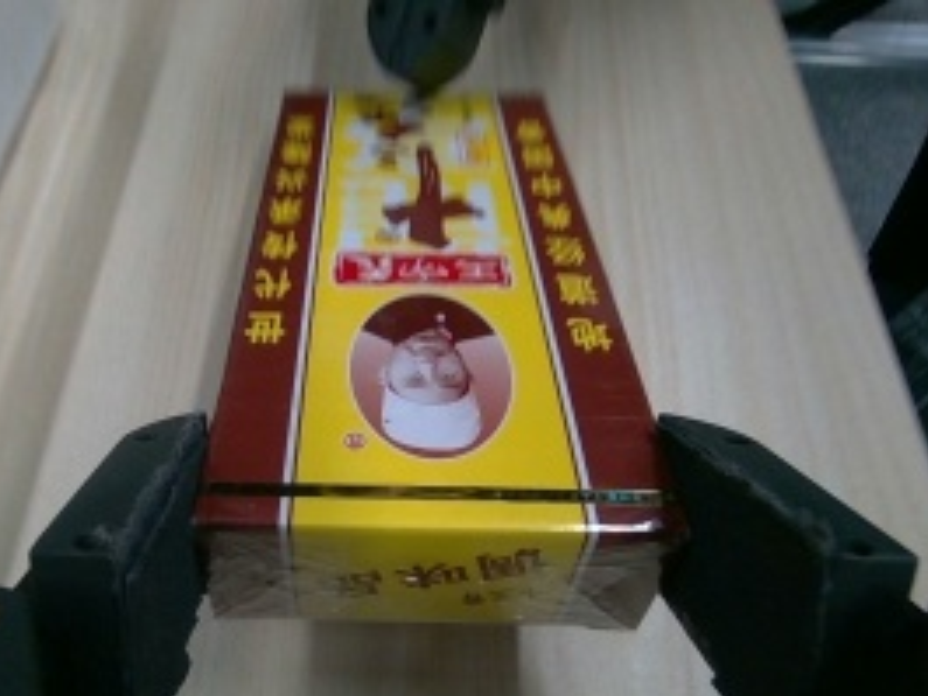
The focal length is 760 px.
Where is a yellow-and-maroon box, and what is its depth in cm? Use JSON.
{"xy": [432, 477], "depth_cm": 8.5}
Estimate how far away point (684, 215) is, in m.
0.187
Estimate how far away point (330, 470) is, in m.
0.086
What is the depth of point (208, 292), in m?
0.174
